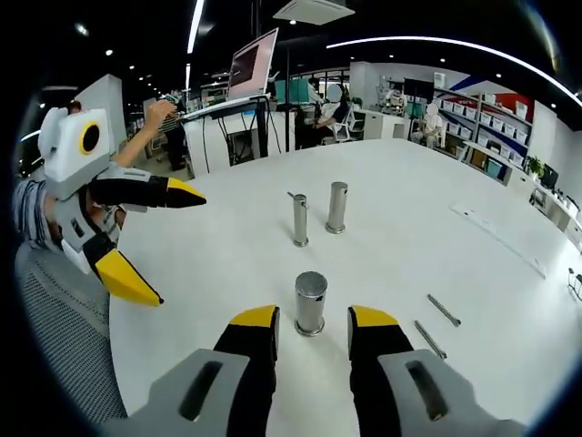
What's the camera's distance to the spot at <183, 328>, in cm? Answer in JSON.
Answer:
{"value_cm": 13.3}
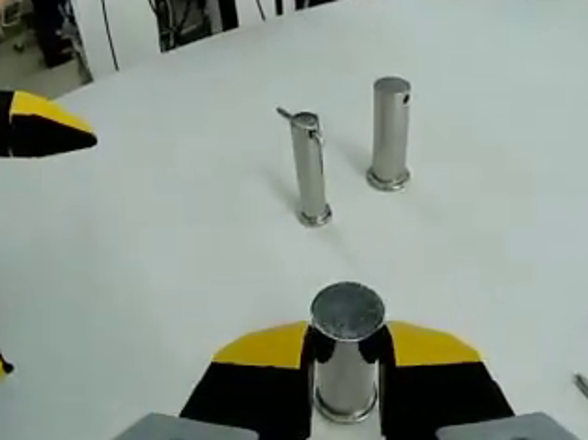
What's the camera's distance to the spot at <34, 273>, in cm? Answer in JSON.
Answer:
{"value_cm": 20.0}
